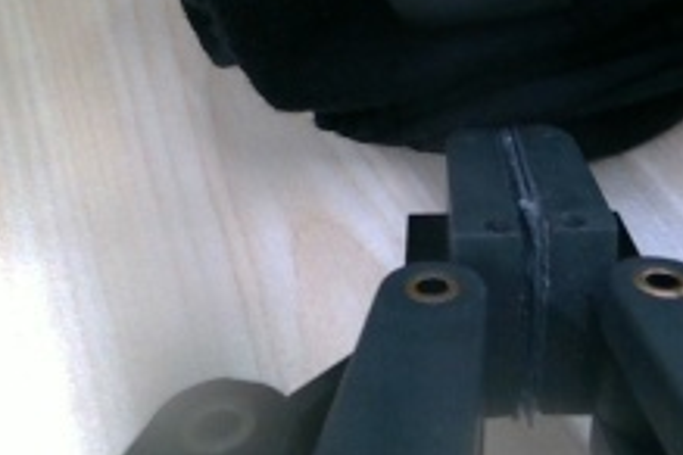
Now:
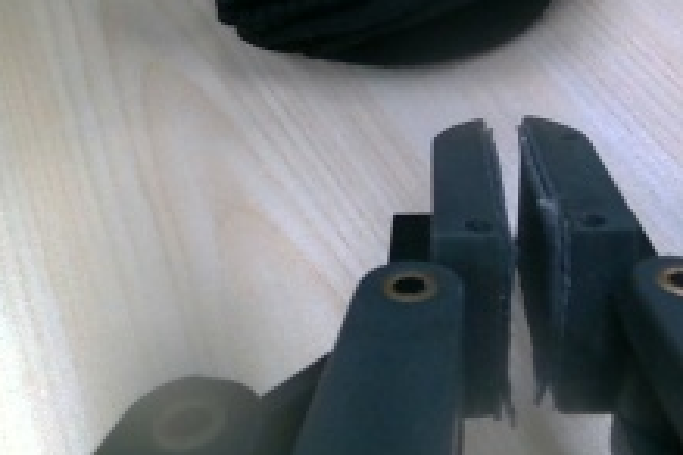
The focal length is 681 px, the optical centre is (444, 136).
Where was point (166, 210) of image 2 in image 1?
[235, 215]
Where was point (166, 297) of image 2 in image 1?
[235, 318]
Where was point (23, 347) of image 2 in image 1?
[72, 365]
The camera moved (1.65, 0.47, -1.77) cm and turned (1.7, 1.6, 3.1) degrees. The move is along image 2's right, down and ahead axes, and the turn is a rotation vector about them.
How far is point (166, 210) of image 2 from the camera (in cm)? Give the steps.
Match in image 1: (235, 215)
Lens distortion: small
Corrected for the turn = (235, 215) rotated by (-1.7, -1.6, -3.1) degrees = (218, 248)
Parallax in x = 218 - 166 = 52 px
Pixels from centre = 218 - 444 = -226 px
Depth = (focal length * move right - pixels from centre * move ahead) / parallax = (681 * 1.65 - (-226) * (-1.77)) / 52 = (1123.65 - 400.02) / 52 = 723.63 / 52 = 13.9 cm
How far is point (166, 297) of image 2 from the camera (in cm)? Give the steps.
Match in image 1: (235, 318)
Lens distortion: small
Corrected for the turn = (235, 318) rotated by (-1.7, -1.6, -3.1) degrees = (223, 353)
Parallax in x = 223 - 166 = 57 px
Pixels from centre = 223 - 444 = -221 px
Depth = (focal length * move right - pixels from centre * move ahead) / parallax = (681 * 1.65 - (-221) * (-1.77)) / 57 = (1123.65 - 391.17) / 57 = 732.48 / 57 = 12.9 cm
